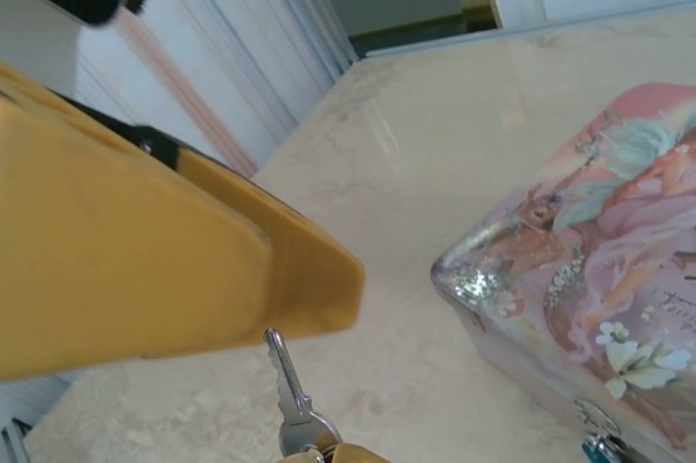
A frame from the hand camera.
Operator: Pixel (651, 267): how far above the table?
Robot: about 8.4 centimetres
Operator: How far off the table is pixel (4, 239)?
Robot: about 27.8 centimetres
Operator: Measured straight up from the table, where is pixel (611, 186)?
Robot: about 8.6 centimetres
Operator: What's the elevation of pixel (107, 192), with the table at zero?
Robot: about 27.4 centimetres
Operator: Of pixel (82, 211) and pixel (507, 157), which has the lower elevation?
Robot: pixel (507, 157)
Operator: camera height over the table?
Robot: about 29.0 centimetres
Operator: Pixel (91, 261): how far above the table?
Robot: about 27.0 centimetres
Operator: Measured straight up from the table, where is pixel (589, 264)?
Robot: about 8.5 centimetres
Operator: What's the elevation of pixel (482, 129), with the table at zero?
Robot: about 0.0 centimetres
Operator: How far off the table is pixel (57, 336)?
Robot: about 26.7 centimetres
